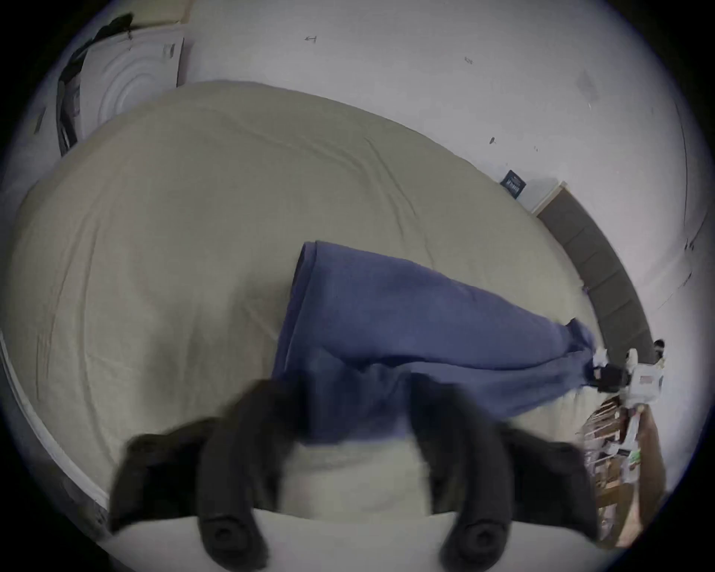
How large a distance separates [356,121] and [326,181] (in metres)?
0.421

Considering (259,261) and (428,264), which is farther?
(428,264)

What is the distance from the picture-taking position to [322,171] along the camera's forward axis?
0.806 feet

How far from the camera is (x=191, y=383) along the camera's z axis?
0.092 metres

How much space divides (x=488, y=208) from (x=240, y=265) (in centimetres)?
58.8

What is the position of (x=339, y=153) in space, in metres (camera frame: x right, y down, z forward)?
(-0.030, -0.211, 0.293)

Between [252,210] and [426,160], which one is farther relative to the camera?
[426,160]

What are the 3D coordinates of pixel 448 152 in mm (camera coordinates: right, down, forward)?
(383, -570, 730)

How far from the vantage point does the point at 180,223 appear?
13.6 cm

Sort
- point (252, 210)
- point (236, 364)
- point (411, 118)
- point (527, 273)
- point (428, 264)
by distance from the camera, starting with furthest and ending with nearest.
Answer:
1. point (411, 118)
2. point (527, 273)
3. point (428, 264)
4. point (252, 210)
5. point (236, 364)

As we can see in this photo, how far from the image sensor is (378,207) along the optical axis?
0.245 m

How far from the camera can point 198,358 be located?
10.1cm

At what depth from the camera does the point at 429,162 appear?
0.473 m

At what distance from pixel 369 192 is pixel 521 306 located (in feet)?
0.982

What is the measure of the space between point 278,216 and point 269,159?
11.5 cm

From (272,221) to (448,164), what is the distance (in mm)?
629

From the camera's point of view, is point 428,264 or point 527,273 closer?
point 428,264

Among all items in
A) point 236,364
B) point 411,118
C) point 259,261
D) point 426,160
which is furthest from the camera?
point 411,118

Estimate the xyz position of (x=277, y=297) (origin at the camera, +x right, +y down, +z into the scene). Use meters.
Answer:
(-0.057, 0.008, 0.143)

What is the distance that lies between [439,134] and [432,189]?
2.469 ft

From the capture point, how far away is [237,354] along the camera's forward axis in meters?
0.113

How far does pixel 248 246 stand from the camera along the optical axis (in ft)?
0.502

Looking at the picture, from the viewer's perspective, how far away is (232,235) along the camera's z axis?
15.2cm
